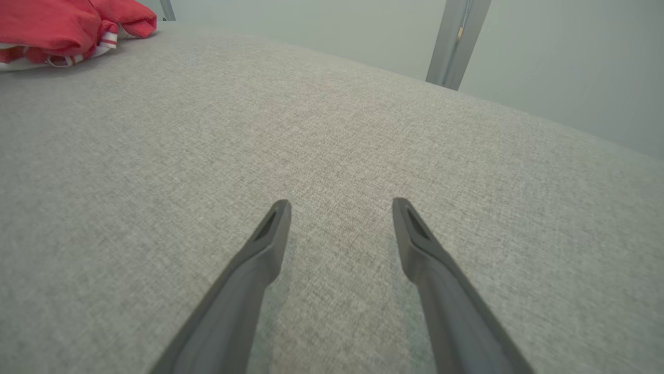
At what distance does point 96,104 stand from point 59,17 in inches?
4.79

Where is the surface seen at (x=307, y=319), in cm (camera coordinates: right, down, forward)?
(-0.9, 4.9, 9.4)

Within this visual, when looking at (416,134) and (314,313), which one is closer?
(314,313)

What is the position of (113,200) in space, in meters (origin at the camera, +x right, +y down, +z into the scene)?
(-0.115, 0.007, 0.131)

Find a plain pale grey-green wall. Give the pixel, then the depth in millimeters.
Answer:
(570,63), 411 millimeters

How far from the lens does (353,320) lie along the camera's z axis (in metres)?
0.09

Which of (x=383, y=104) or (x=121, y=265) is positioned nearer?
(x=121, y=265)

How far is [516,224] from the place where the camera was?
0.13 meters

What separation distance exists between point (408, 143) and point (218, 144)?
0.409 feet

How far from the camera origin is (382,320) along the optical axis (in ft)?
0.31

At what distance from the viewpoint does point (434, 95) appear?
9.47 inches

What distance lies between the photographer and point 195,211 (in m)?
0.13

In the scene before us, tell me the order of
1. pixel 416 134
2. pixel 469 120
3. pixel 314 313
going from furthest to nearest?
pixel 469 120, pixel 416 134, pixel 314 313

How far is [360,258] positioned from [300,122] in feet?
0.37

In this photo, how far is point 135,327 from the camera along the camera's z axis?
0.09 metres

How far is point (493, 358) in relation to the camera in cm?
5.4

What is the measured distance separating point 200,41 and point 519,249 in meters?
0.40

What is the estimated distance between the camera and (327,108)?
0.20 meters

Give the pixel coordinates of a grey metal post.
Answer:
(456, 41)
